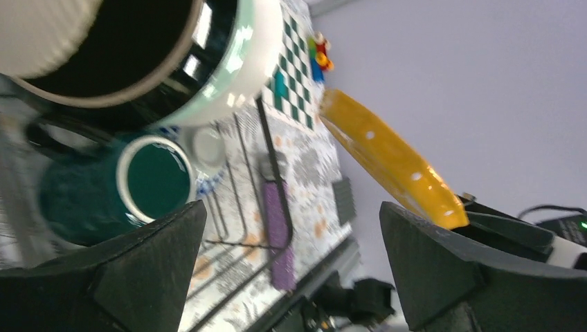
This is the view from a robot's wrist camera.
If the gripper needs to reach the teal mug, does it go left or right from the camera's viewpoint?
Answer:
left
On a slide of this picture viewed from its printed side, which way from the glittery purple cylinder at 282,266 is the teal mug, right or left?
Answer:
left
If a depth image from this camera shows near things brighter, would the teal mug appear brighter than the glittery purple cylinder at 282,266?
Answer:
yes
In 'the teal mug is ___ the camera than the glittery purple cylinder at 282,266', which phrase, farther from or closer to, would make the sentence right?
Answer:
closer to
